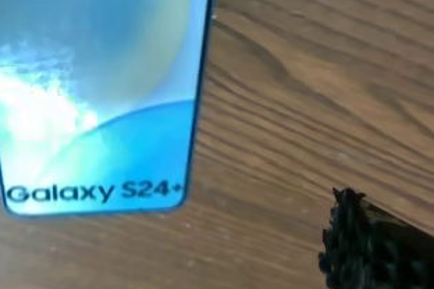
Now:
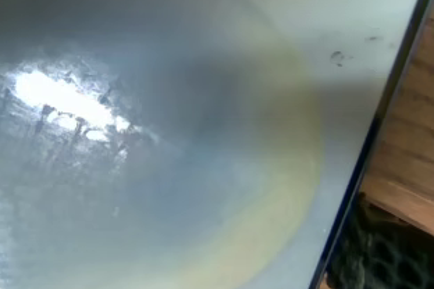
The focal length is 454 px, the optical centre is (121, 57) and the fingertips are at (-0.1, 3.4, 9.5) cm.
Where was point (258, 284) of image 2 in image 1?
[167, 83]
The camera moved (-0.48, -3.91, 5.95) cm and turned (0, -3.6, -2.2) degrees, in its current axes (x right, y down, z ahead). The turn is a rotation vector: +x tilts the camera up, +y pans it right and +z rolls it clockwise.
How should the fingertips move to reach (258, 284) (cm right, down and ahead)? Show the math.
Match in image 1: (167, 83)
Lens distortion: small
Corrected for the turn = (167, 83) rotated by (0, 3.6, 2.2) degrees = (195, 86)
Disparity in y = 86 - 284 = -198 px
Pixels from centre = 86 - 57 = 29 px
Depth = (focal length · move down - pixels from centre · move ahead) / disparity = (454 · (-3.91) - 29 · 5.95) / (-198) = (-1775.14 - 172.55) / (-198) = -1947.69 / (-198) = 9.8 cm
Right of the camera = (x - centre x) · depth / focal length = (258 - 121) · 9.8 / 454 = 3.0 cm
Down from the camera = (y - centre y) · depth / focal length = (284 - 57) · 9.8 / 454 = 4.9 cm
From the fingertips = (right, down, depth) - fingertips = (3.0, 4.9, 9.8) - (-0.1, 3.4, 9.5) = (3.1, 1.5, 0.3) cm
Is that point where the fingertips would close? maybe
